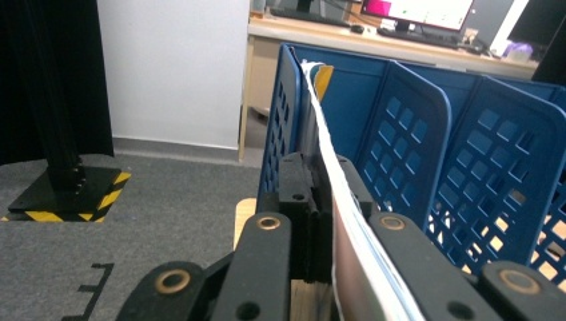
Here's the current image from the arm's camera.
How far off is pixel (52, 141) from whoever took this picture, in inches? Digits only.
43.3
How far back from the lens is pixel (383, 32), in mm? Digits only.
1566
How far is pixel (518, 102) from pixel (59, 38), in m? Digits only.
1.322
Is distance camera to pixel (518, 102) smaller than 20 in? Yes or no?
Yes
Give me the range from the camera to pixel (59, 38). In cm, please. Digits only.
101.9
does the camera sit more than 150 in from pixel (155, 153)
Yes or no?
No
